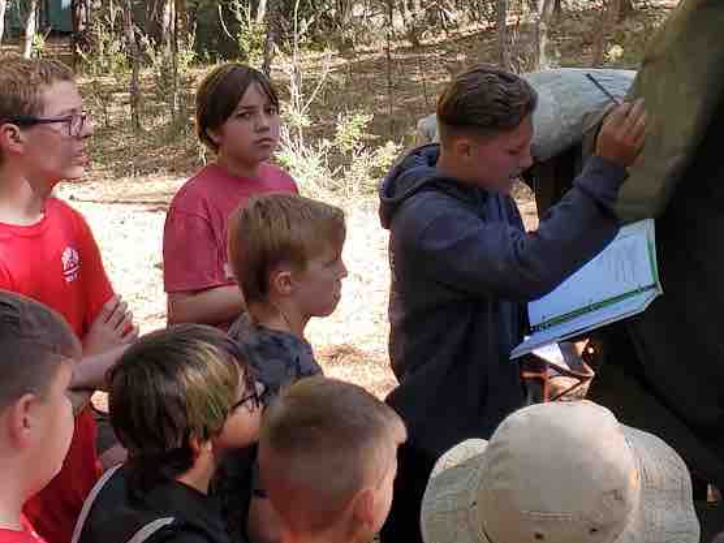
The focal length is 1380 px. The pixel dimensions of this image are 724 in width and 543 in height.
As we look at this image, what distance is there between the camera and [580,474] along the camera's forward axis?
1652 mm

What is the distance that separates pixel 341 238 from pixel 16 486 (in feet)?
3.84

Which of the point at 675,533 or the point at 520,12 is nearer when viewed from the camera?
the point at 675,533

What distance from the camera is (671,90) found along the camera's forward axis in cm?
358

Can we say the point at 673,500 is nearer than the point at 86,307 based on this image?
Yes

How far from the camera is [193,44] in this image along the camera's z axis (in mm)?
21606

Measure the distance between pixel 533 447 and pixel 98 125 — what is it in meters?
16.3

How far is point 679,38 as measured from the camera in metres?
3.52

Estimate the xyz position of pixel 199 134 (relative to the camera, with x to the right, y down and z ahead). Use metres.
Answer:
(-0.47, -0.40, 3.98)

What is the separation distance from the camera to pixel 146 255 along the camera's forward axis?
9.91 meters

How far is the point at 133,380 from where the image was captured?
2490 millimetres

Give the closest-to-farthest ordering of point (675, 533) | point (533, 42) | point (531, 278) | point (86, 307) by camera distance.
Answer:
point (675, 533)
point (531, 278)
point (86, 307)
point (533, 42)

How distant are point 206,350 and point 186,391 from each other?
0.12m

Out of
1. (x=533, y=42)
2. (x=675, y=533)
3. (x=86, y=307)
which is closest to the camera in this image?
(x=675, y=533)

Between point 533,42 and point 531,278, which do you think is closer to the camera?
point 531,278

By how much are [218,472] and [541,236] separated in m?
0.87

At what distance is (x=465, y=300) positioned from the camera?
3.29 m

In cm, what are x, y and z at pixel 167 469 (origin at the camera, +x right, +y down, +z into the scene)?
(-35, 35, 249)

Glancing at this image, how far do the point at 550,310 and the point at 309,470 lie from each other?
1.50 m

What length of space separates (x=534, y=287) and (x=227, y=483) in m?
0.80

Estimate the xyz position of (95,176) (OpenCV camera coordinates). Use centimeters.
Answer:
(-285, -102, 1482)

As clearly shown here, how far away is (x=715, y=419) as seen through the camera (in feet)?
13.0

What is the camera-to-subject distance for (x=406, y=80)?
59.4 feet
